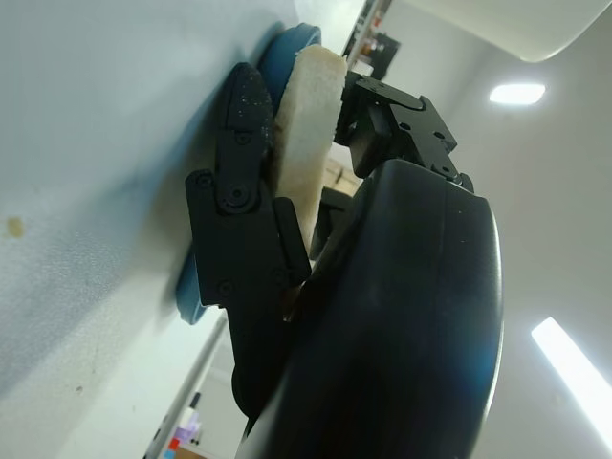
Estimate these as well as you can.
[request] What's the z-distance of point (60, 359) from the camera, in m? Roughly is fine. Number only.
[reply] 0.08
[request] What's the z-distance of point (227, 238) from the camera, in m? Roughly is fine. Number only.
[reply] 0.08
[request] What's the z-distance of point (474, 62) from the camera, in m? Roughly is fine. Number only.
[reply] 4.22
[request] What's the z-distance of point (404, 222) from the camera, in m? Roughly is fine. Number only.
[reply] 0.07
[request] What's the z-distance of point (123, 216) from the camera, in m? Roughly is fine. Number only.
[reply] 0.07
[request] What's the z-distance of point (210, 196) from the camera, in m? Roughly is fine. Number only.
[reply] 0.08
